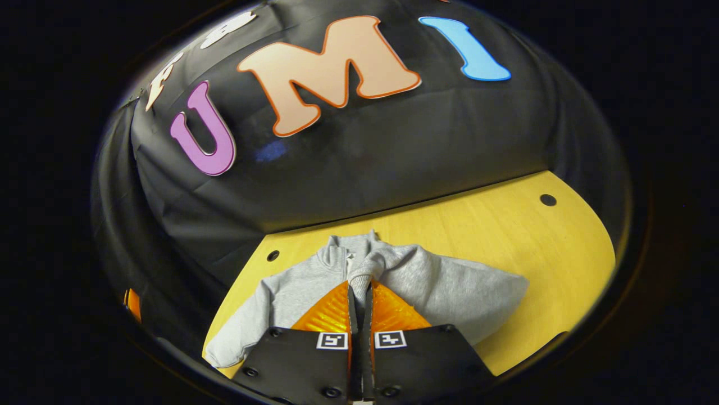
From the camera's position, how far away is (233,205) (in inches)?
19.76

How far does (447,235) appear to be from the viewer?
36.9 cm

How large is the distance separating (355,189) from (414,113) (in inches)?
10.42

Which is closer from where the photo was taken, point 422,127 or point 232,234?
point 422,127

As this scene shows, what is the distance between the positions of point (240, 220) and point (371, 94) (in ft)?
2.015

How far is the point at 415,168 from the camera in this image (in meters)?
0.421

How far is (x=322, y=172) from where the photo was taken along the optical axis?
452 millimetres

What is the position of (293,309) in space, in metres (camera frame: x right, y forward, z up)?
(-0.144, 0.311, -0.251)

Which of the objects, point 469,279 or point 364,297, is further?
point 469,279

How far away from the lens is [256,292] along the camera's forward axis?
367 millimetres

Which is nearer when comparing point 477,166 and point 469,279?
point 469,279

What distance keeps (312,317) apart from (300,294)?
32.9 cm

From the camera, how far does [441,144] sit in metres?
0.373

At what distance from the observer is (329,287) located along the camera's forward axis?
1.141ft

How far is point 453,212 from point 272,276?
51.2 cm

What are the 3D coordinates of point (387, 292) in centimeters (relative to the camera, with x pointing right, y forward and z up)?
(2.0, 11.6, -7.0)

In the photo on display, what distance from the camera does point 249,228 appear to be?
1.944 ft

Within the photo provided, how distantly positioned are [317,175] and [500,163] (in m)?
0.507

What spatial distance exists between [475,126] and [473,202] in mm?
225

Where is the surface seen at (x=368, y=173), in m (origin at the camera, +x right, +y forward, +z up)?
(0.022, 0.445, 0.096)

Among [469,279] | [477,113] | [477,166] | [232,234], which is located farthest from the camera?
[232,234]

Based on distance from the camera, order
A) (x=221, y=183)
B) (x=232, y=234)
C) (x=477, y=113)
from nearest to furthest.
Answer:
(x=477, y=113) < (x=221, y=183) < (x=232, y=234)

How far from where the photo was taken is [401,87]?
0.306 meters
